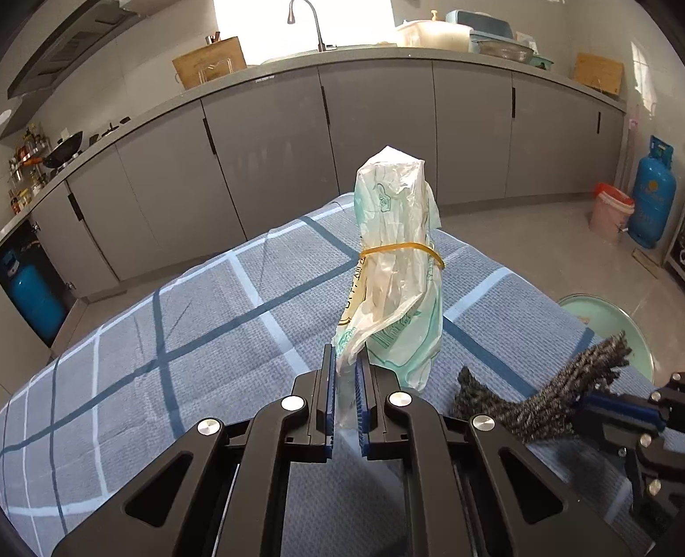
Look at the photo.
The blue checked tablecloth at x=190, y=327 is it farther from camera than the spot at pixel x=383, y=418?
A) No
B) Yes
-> B) Yes
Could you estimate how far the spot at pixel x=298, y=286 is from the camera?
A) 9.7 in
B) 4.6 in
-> A) 9.7 in
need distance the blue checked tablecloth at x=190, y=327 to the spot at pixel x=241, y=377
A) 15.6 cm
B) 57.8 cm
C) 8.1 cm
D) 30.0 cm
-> C) 8.1 cm
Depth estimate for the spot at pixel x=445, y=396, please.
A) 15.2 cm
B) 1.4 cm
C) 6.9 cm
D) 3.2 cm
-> A) 15.2 cm
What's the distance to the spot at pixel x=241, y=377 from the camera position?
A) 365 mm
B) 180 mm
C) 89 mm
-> B) 180 mm
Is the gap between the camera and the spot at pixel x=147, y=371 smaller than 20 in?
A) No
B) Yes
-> B) Yes
